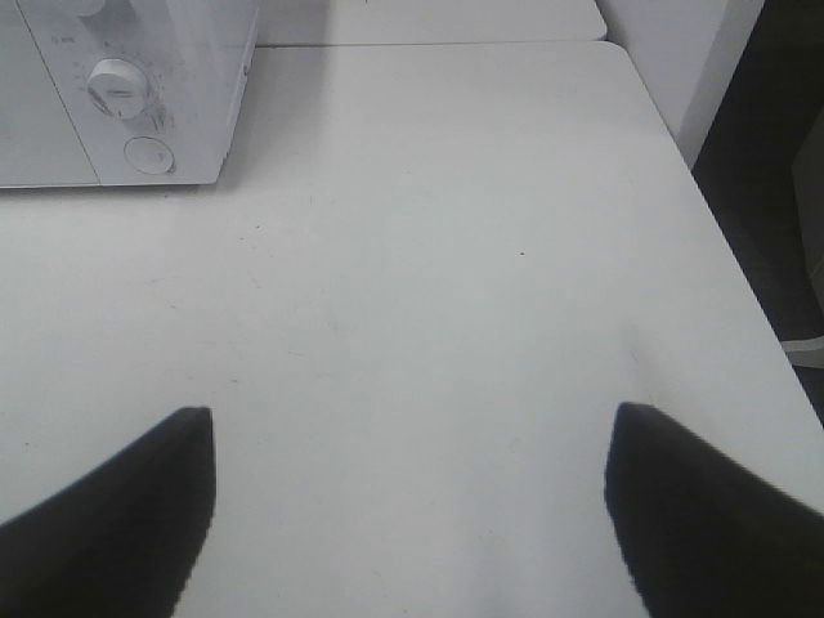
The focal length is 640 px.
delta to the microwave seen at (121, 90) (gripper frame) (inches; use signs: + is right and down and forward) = -7.4, -1.5, 14.0
